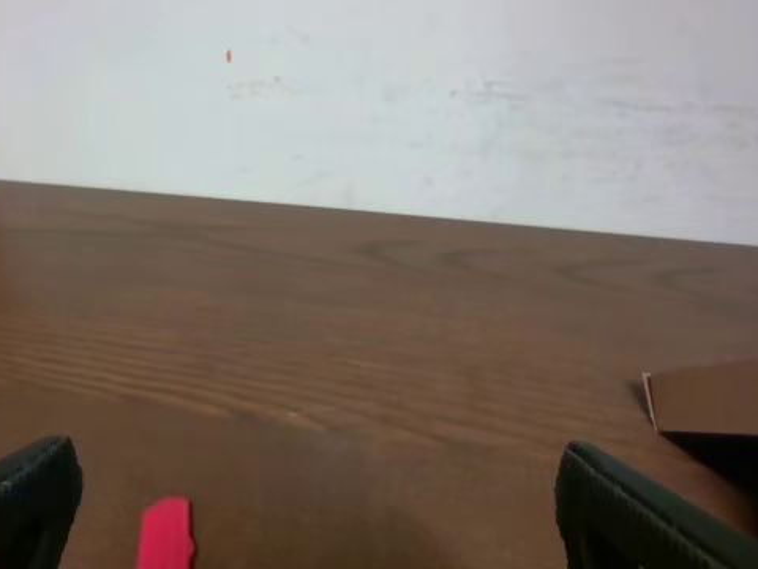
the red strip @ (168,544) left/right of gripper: left
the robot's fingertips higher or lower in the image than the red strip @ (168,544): higher
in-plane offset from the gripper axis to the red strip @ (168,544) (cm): left 7.0, then down 15.0
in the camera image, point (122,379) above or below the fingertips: above
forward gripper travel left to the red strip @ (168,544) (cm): 9.6
